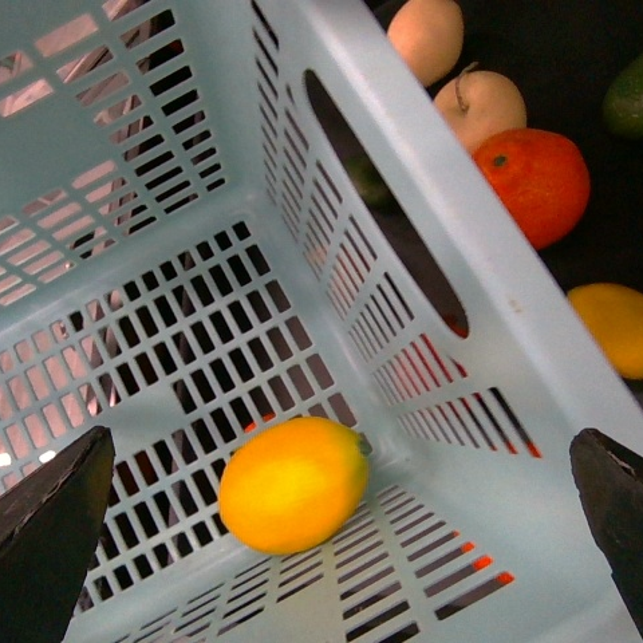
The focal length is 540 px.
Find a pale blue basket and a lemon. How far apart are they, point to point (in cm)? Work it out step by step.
Pale blue basket: at (135, 176), depth ≈ 29.4 cm
Lemon: at (292, 484), depth ≈ 26.8 cm
Difference in the image plane ≈ 18.4 cm
Depth difference = 29.4 - 26.8 = 2.6 cm
Distance = √(difference in the image plane² + depth difference²) = √(18.4² + 2.6²) = 18.6 cm
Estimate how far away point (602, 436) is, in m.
0.094
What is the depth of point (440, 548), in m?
0.217
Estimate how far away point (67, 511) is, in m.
0.082
